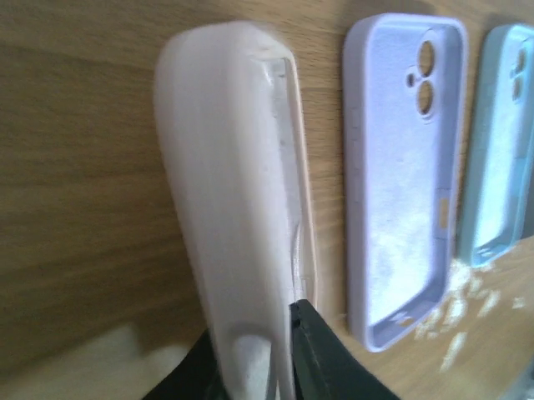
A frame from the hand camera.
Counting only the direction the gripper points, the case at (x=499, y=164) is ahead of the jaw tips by 5.7 inches.
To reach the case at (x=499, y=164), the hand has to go right.
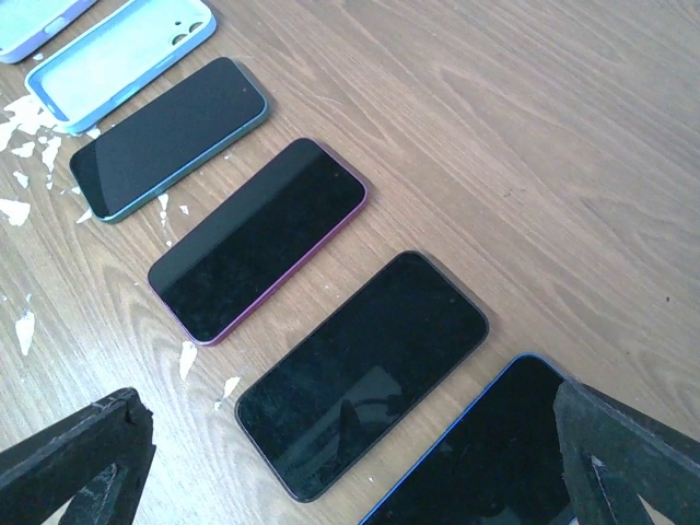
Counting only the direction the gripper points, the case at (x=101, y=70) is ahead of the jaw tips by 12.2 inches.
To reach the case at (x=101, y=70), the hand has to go left.
